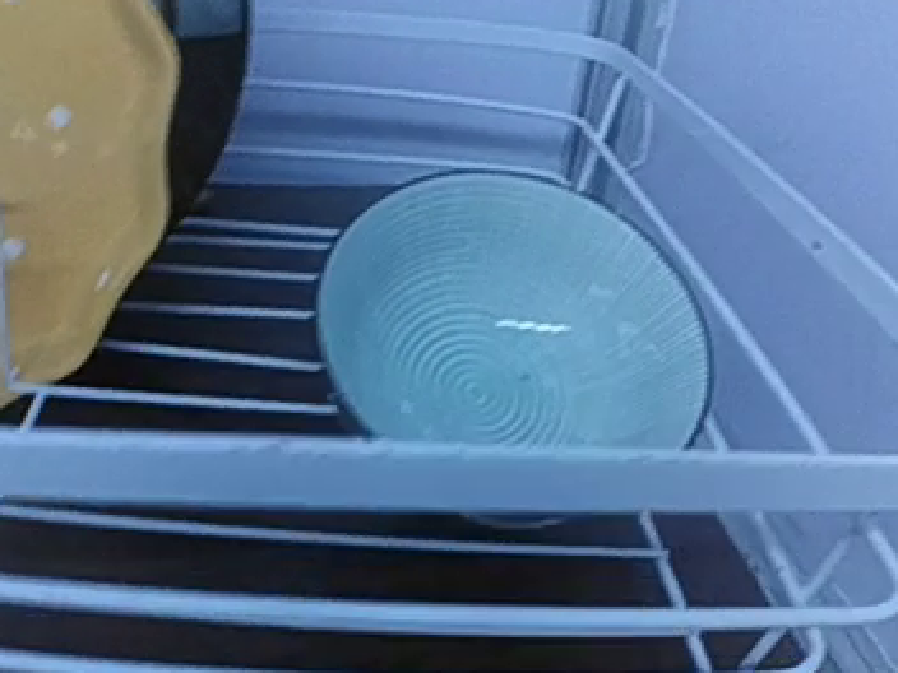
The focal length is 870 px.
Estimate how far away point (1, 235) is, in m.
0.24
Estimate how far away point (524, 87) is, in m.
0.47
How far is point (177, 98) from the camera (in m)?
0.28
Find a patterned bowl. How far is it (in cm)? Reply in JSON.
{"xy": [496, 309], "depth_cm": 26.3}
